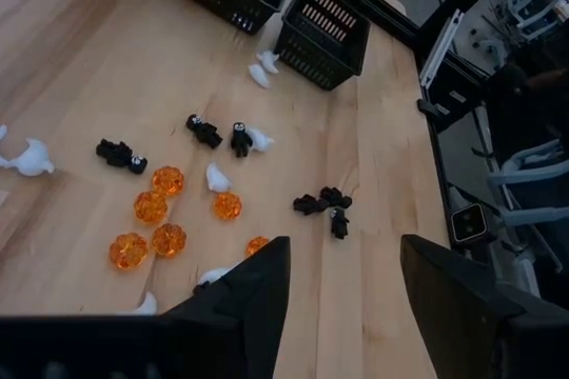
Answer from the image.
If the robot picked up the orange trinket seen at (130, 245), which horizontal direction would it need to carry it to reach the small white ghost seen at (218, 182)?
right

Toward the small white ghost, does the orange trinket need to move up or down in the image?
up

